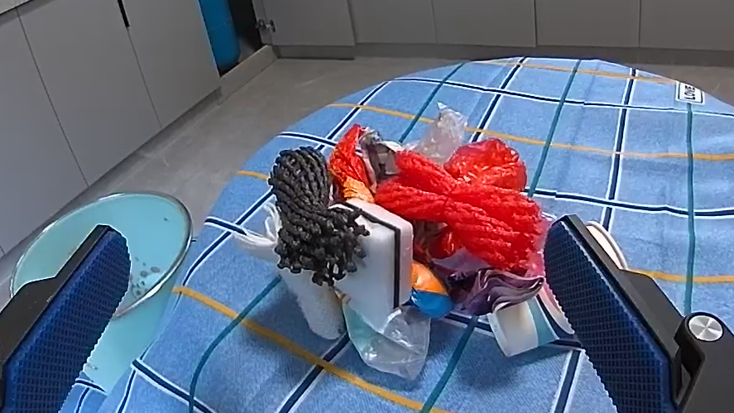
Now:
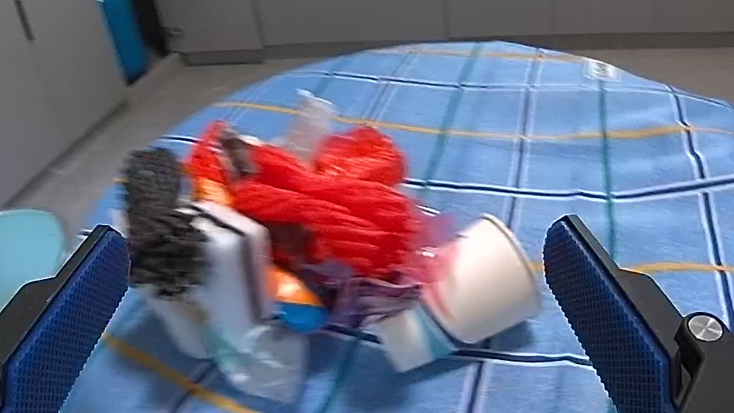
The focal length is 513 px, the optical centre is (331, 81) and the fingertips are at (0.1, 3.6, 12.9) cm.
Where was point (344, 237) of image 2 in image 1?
[481, 235]
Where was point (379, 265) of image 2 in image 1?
[510, 260]
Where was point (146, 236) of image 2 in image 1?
[312, 228]
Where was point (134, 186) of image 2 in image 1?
[286, 182]
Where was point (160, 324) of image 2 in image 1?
[299, 307]
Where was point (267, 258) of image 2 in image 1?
[411, 251]
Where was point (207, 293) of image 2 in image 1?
[354, 280]
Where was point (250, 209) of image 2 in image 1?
[395, 207]
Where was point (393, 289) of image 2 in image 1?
[522, 281]
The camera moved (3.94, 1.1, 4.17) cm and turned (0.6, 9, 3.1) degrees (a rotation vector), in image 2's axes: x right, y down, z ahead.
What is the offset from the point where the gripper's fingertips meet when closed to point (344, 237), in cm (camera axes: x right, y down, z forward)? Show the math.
Match in image 1: (481, 235)
Lens distortion: too large to triangulate
Estimated depth ≈ 23.3 cm
Right of the camera ≈ 0.6 cm
Down from the camera ≈ 7.4 cm
Offset = (right, down, depth) − fingertips = (0.6, 7.4, 23.3) − (0.1, 3.6, 12.9) = (0.5, 3.8, 10.4) cm
Between the fingers? no
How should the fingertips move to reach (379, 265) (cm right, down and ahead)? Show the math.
Match in image 1: (510, 260)
Lens distortion: too large to triangulate
Estimated depth ≈ 22.3 cm
Right of the camera ≈ 2.2 cm
Down from the camera ≈ 8.4 cm
Offset = (right, down, depth) − fingertips = (2.2, 8.4, 22.3) − (0.1, 3.6, 12.9) = (2.1, 4.8, 9.4) cm
Between the fingers? no
